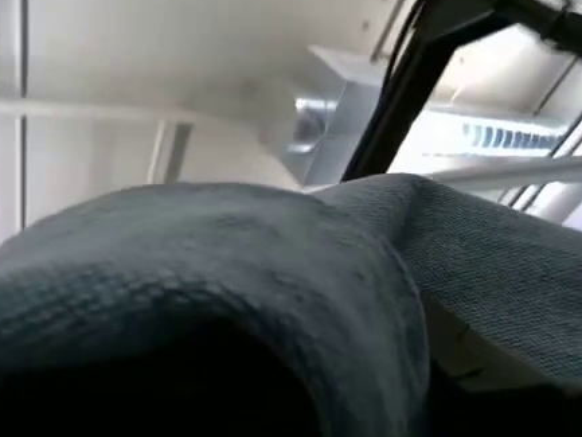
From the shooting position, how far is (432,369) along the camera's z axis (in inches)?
2.42

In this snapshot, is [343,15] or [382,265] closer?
[382,265]

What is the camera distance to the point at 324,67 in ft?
4.189

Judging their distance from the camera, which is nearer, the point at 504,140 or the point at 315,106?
the point at 315,106

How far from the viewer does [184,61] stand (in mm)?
1160

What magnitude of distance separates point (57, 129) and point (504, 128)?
1624 millimetres

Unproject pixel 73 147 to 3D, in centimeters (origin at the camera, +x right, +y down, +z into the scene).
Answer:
(-58.4, -19.2, 118.5)

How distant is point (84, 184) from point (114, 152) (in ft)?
0.437

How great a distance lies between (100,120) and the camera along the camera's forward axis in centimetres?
117.3

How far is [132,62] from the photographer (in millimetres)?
1109

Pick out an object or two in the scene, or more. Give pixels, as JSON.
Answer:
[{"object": "denim", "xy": [210, 265]}]

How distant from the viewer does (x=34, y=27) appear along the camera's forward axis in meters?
0.973

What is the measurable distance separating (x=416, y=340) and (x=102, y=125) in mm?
1263

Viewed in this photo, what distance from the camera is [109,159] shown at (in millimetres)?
1252

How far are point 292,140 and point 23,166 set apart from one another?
0.732 meters

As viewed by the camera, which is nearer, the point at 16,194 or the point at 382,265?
the point at 382,265

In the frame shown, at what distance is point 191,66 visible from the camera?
117.6 centimetres

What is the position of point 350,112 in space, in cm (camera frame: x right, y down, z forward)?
(18.0, -32.1, 130.8)
